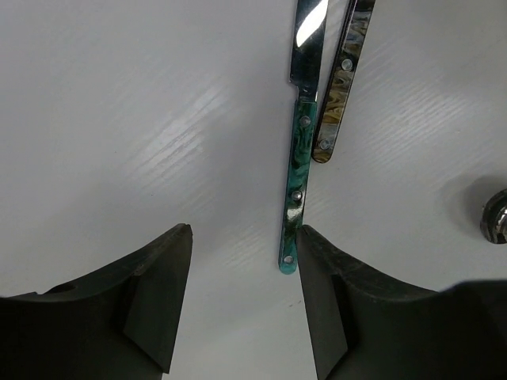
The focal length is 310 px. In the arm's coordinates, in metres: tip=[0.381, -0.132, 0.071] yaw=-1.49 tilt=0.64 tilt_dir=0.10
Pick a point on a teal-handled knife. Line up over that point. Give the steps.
Teal-handled knife: pixel (312, 11)
Spot straight below the gripper: (248, 199)
Offset right in the image ~ 0.037 m
Offset up in the image ~ 0.106 m
Image right, in the arm's axes = (cos(yaw), sin(yaw)) = (cos(-1.49), sin(-1.49)) = (0.081, -0.997)
Image up, in the arm's axes = (-sin(yaw), cos(yaw)) = (0.997, 0.081)
Move = offset right * image right + offset up * image up = 0.037 * (0.081, -0.997) + 0.106 * (0.997, 0.081) = (0.109, -0.028) m
Target = tip + move = (0.381, -0.132) + (0.109, -0.028) = (0.490, -0.160) m
Distance to move = sqrt(0.109**2 + (-0.028)**2) = 0.113 m
Lined up before moving (within 0.02 m)? 0.113 >= 0.02, so no
